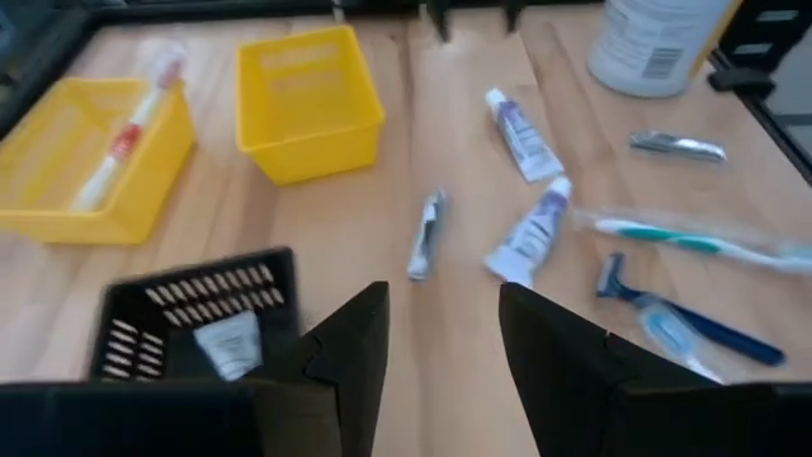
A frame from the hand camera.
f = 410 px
if the hand moves 0.12 metres straight ahead, does it still fall short of the small white toothpaste tube at x=517, y=258
Options: No | Yes
Answer: Yes
Sideways adjustment for the blue razor?
Options: right by 0.128 metres | left by 0.128 metres
Answer: right by 0.128 metres
How far must the jaws travel forward to reach the level of the blue razor?
Options: 0.151 metres | 1.413 metres | 0.319 metres | 0.671 metres
Answer: 0.151 metres
